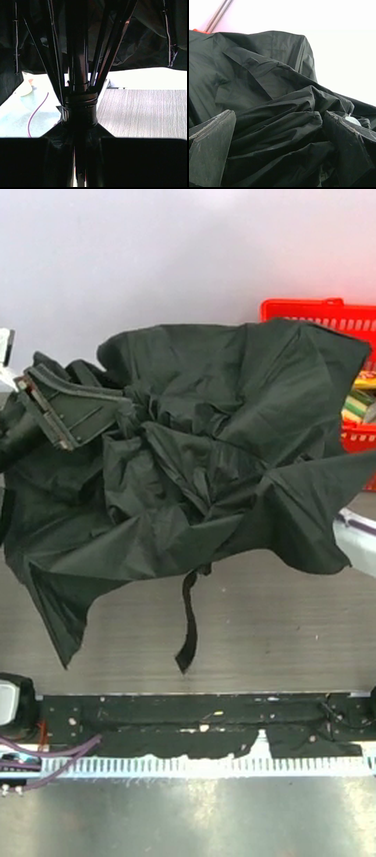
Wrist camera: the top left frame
how far away is pixel (186, 100) from the camera in this shot
Measure in mm. 564 millimeters
Compare pixel (40, 104) with pixel (114, 165): which one is closer to the camera? Pixel (114, 165)
Find the depth of pixel (48, 102). Measure in mm. 740 millimeters
Estimate the distance from the camera to pixel (11, 133). Measure in mm. 628 millimeters
From the camera, how far is pixel (174, 129)? Measure in mm. 486 millimeters
I want to know how far pixel (25, 104) is from the camera. Measure in mm. 767 millimeters
What's the as-the-crow-flies distance from pixel (48, 102) to pixel (114, 165)? Measure in mm. 739 millimeters
If you measured straight from pixel (25, 104) to pixel (186, 100) with a ruler, what would you get? Measure in mm. 690 millimeters
